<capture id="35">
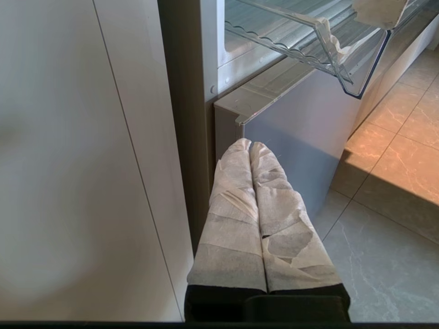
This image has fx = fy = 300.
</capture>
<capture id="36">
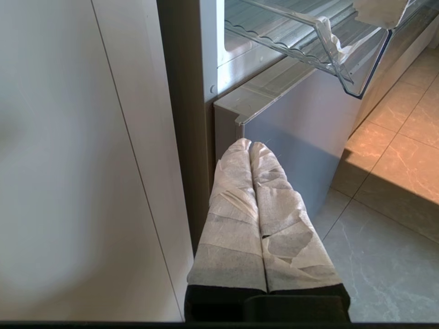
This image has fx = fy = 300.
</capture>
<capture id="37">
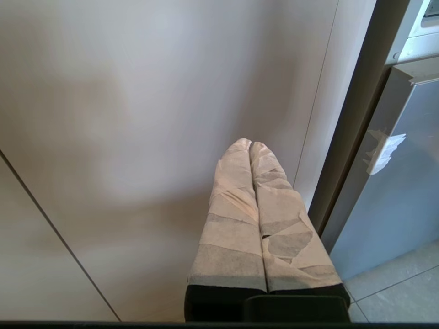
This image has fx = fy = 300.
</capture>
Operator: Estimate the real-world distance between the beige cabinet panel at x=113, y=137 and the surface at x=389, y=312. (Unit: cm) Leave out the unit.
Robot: 103.6
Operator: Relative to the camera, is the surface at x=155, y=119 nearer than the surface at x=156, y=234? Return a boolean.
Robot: true
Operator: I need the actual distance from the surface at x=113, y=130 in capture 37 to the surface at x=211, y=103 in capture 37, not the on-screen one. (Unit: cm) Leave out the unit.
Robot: 14.1
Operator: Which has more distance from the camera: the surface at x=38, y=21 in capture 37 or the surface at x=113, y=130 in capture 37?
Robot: surface at x=113, y=130 in capture 37
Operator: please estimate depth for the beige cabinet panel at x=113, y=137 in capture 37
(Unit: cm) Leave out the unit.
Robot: 41.3
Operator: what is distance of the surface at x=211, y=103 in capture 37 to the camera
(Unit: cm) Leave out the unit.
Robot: 43.4
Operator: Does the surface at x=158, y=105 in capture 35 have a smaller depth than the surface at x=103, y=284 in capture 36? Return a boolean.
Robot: true
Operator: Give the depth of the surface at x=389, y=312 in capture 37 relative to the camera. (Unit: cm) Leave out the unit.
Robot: 96.5
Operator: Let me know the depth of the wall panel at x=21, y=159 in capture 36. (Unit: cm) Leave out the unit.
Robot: 26.0
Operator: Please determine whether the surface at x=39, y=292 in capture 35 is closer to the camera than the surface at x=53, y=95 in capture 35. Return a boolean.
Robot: false
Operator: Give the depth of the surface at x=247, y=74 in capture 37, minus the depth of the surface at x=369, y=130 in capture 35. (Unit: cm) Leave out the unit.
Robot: -120.0
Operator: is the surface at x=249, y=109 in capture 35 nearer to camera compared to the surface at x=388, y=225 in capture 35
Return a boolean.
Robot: true
